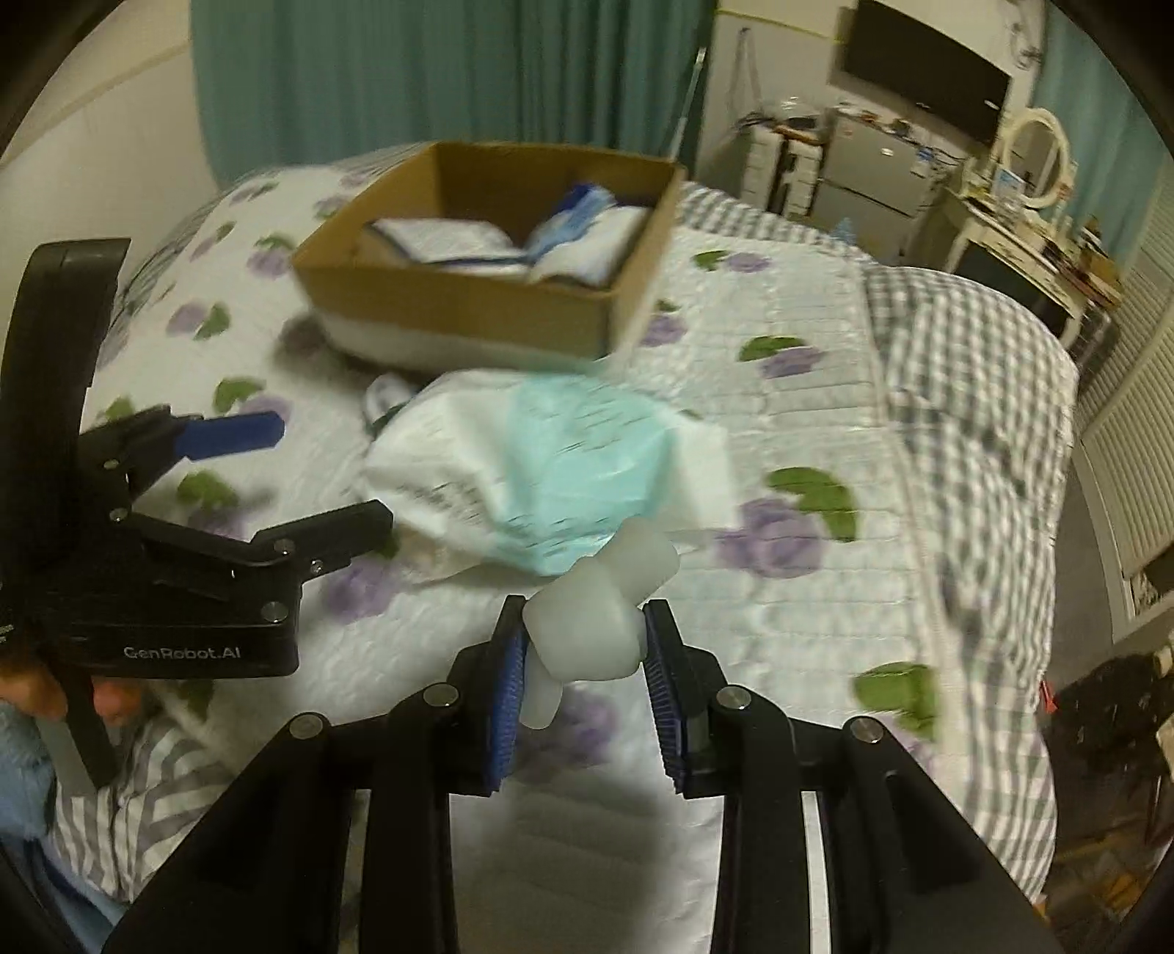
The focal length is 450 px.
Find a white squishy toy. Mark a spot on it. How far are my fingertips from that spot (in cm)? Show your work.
Where the fingertips would meet: at (589, 617), depth ~ 12.9 cm
White squishy toy: at (587, 624), depth ~ 11.0 cm
Ahead = object depth - fingertip depth = 11.0 - 12.9 = -1.9 cm
Right of the fingertips ~ -0.1 cm
Down from the fingertips ~ -0.3 cm
Total distance = sqrt(ahead**2 + right**2 + down**2) = sqrt((-1.9)**2 + (-0.1)**2 + (-0.3)**2) = 1.9 cm
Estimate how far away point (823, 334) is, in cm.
27.5
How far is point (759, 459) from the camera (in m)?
0.212
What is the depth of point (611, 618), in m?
0.110
